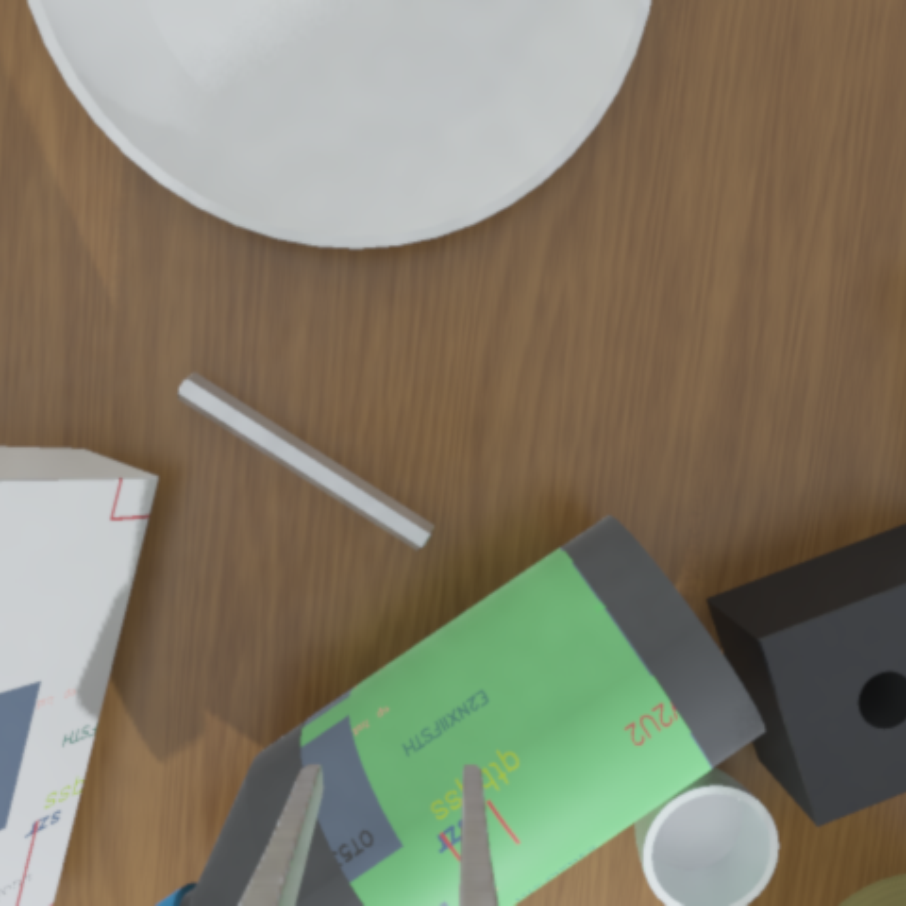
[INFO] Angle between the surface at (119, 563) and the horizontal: 65°
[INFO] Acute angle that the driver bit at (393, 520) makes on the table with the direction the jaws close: 34°
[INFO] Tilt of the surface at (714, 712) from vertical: 76°
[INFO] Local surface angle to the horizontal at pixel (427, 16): 0°
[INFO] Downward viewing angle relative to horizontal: 84°
